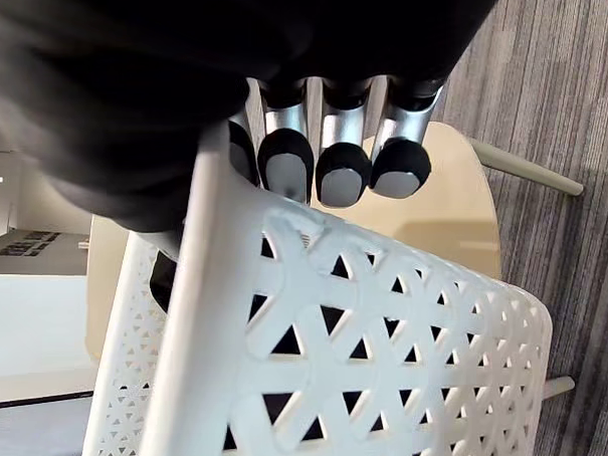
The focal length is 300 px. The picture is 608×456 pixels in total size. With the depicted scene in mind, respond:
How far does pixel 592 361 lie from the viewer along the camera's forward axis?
1.789 ft

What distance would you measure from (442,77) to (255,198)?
2.28 inches

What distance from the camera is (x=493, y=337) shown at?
0.454 feet

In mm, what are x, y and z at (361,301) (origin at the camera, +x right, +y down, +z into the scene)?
(15, 20, 83)

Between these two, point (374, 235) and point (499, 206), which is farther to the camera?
point (499, 206)

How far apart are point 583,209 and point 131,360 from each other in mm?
753

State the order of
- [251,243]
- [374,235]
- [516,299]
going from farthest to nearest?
[516,299]
[374,235]
[251,243]

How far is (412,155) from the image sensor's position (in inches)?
4.23

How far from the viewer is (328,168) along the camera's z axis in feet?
0.334

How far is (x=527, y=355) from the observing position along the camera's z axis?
165 mm

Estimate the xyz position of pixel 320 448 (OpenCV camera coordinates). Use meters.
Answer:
(0.004, 0.053, 0.071)

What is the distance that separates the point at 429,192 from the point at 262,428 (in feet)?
1.123

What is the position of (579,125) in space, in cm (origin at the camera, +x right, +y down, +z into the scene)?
(52.7, -19.7, 60.3)

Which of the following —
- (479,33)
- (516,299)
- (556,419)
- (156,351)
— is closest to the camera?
(516,299)

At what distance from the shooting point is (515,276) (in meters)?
0.662

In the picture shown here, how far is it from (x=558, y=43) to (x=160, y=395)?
0.901 meters

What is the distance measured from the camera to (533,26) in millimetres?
684

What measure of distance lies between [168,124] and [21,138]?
0.077 feet

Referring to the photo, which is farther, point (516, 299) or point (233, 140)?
point (516, 299)

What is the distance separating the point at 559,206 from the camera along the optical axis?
61.4 centimetres

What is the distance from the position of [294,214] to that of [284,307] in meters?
0.022

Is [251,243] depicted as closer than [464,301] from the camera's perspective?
Yes

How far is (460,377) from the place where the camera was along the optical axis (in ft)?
0.382
